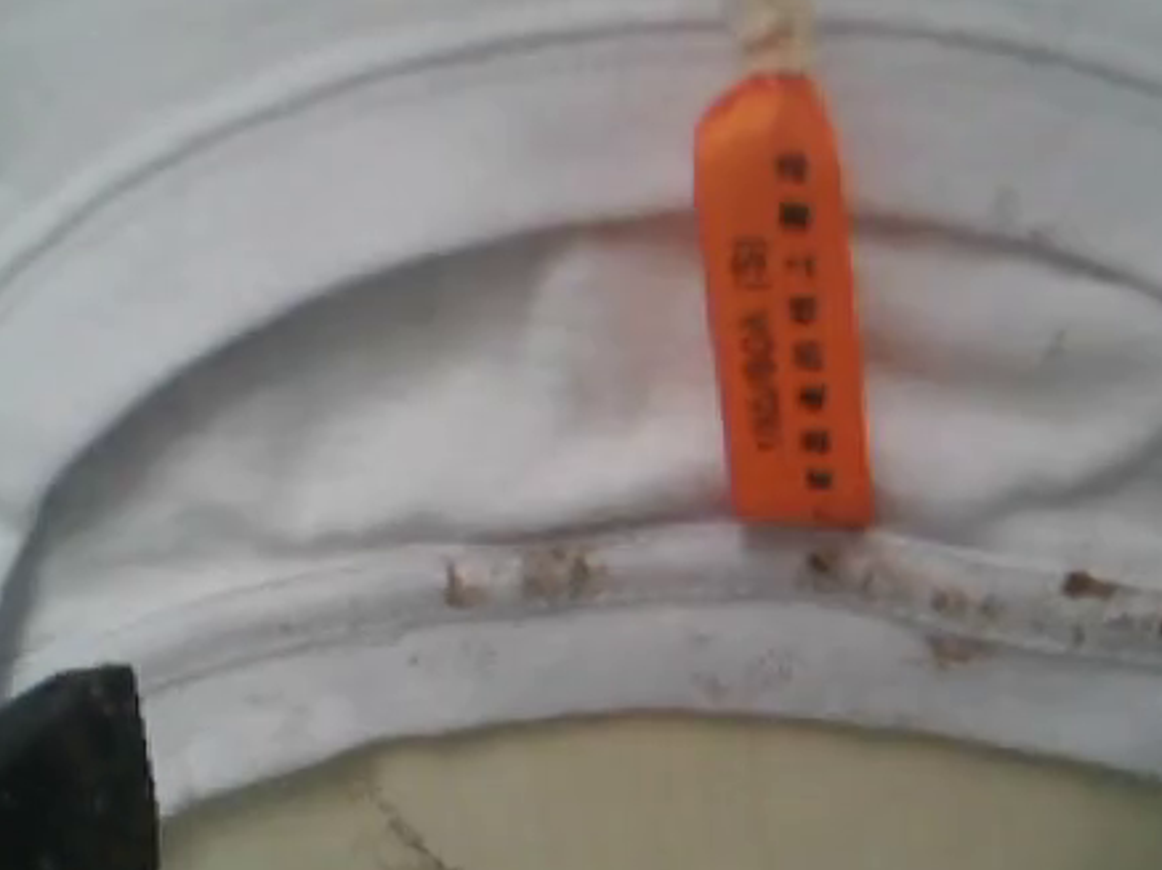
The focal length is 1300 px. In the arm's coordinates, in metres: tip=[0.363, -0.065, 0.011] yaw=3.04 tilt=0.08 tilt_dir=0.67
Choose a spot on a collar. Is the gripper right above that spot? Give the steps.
Collar: pixel (599, 597)
Spot straight below the gripper: (675, 606)
Gap right in the picture ≈ -0.008 m
Gap up in the picture ≈ 0.001 m
Picture right, in the arm's axes = (cos(yaw), sin(yaw)) = (cos(3.04), sin(3.04)) = (-0.995, 0.101)
Picture up, in the arm's axes = (-sin(yaw), cos(yaw)) = (-0.101, -0.995)
Move = gap right × picture right + gap up × picture up = -0.008 × (-0.995, 0.101) + 0.001 × (-0.101, -0.995) = (0.008, -0.002) m
New position = tip + move = (0.363, -0.065) + (0.008, -0.002) = (0.371, -0.067) m
Distance to move = √(0.008² + (-0.002)²) = 0.008 m
Lined up (within 0.02 m)? 0.008 < 0.02, so yes
